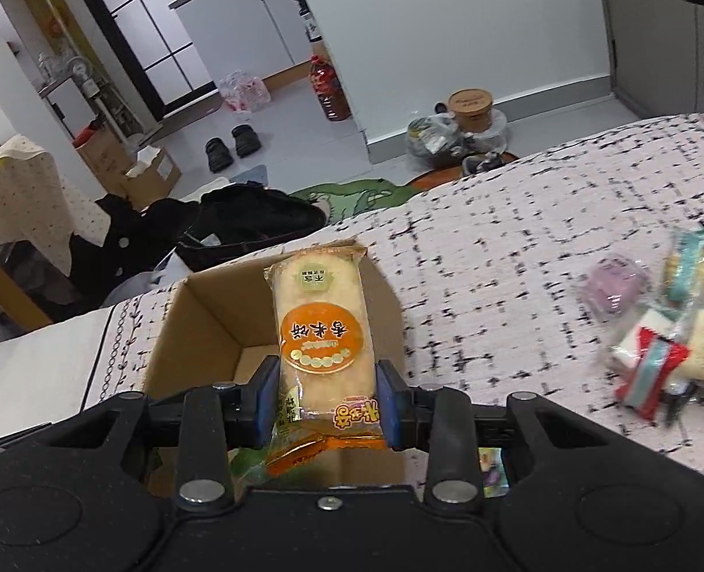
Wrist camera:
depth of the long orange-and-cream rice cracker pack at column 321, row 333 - 14 centimetres
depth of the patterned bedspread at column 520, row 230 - 36 centimetres
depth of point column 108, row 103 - 250 centimetres
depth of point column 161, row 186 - 178 centimetres
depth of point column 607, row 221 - 32 centimetres
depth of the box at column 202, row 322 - 35 centimetres
